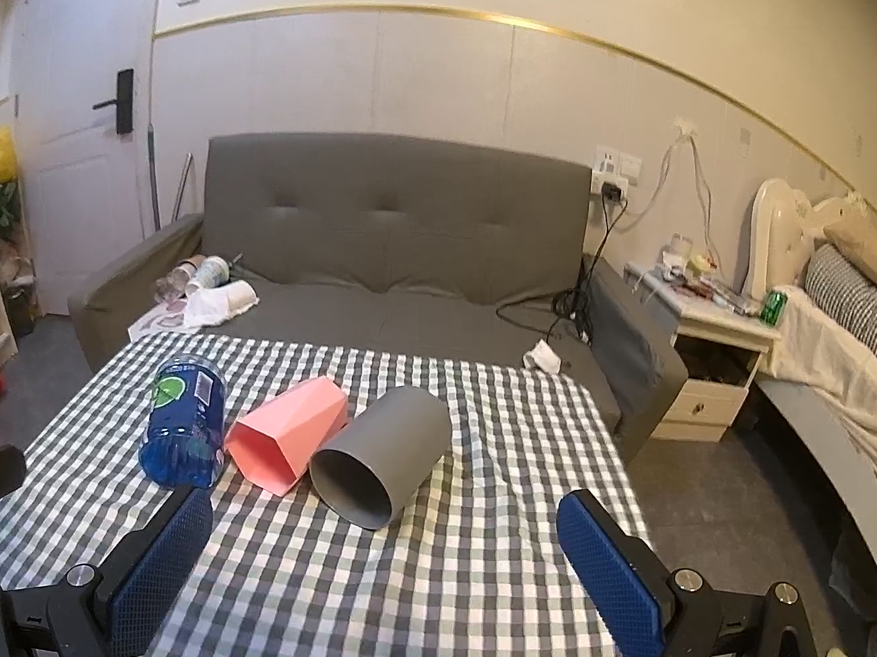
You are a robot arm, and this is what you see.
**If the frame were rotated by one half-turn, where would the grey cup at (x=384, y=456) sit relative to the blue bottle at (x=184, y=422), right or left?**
left

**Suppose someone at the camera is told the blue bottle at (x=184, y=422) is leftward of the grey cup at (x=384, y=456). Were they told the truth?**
yes

